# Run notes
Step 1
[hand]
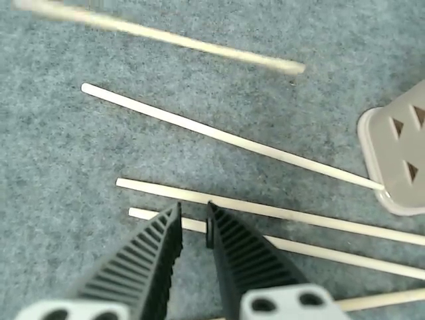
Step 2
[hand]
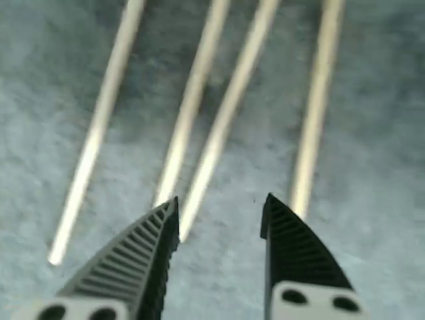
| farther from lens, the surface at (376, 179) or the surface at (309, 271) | The surface at (376, 179). |
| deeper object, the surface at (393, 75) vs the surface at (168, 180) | The surface at (168, 180). |
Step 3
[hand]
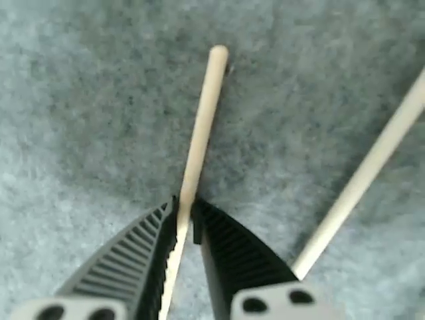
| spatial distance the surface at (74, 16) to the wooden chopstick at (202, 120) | 6.9 centimetres. |
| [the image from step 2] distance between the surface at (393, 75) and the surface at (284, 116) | 5.6 centimetres. |
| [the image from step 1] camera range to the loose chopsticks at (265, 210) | 16.3 centimetres. |
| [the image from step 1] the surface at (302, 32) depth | 19.5 centimetres. |
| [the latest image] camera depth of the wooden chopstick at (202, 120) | 12.4 centimetres. |
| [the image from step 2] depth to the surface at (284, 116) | 16.3 centimetres. |
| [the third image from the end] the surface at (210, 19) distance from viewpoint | 19.4 centimetres. |
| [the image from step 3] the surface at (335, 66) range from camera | 11.0 centimetres. |
